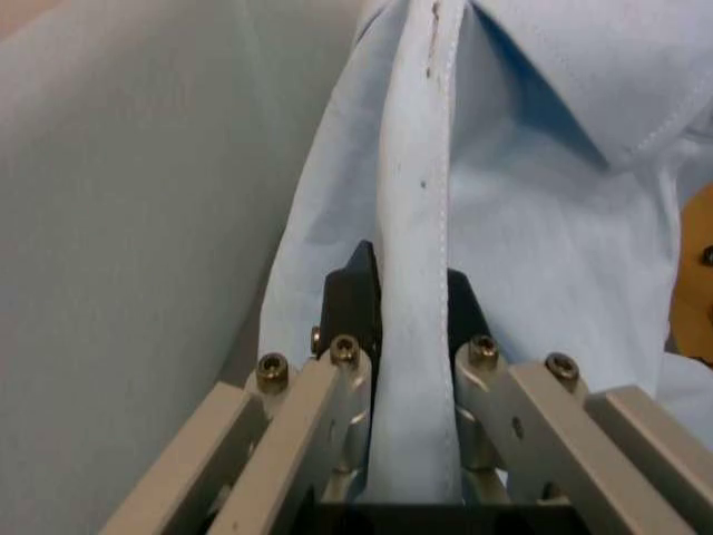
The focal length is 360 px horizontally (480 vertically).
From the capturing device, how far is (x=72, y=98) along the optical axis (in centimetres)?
35.1

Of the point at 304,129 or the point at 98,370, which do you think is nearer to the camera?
the point at 98,370

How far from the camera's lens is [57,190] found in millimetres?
338

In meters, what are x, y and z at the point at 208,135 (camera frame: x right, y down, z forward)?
(-0.216, -0.150, 0.539)

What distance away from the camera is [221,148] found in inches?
22.36

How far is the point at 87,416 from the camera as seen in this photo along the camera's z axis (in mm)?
373

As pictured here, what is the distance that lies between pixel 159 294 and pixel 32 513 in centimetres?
20.1

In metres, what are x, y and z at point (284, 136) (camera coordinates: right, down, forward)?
(-0.136, -0.197, 0.714)

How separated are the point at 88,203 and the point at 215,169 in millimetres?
210

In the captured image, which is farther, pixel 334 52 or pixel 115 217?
pixel 334 52

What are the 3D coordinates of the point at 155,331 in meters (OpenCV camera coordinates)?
(-0.252, 0.059, 0.457)

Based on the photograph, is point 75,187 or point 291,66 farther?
point 291,66

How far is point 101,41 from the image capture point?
0.382m

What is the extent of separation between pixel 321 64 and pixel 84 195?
39.0 cm

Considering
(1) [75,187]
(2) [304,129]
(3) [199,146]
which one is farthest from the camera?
(2) [304,129]

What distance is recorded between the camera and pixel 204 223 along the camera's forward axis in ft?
1.770

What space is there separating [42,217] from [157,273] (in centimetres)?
14.1

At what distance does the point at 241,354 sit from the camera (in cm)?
59.6

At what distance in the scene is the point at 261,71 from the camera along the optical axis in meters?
0.640

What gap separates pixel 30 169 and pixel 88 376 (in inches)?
6.30

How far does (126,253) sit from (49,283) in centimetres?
8.6

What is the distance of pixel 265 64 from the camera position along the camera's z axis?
0.632m

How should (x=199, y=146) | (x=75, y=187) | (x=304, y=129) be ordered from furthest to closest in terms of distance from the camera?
(x=304, y=129)
(x=199, y=146)
(x=75, y=187)
